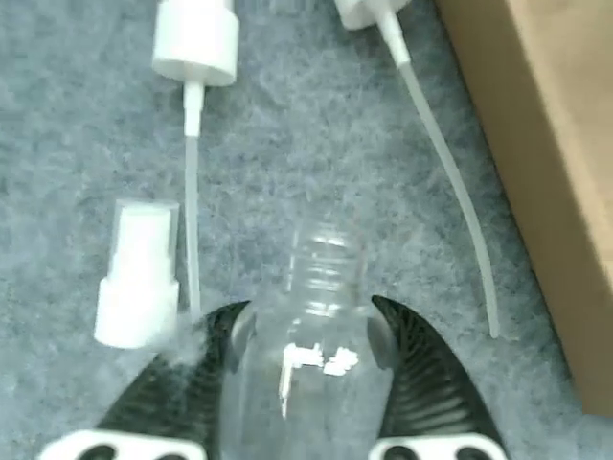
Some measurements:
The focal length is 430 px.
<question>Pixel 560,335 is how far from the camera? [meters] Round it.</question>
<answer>0.14</answer>
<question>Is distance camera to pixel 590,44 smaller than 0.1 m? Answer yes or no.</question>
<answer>no</answer>
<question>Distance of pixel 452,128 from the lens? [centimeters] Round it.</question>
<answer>14</answer>
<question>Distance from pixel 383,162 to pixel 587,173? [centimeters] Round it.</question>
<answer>6</answer>
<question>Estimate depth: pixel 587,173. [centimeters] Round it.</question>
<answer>10</answer>
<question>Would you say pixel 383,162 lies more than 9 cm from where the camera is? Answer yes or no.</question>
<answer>yes</answer>
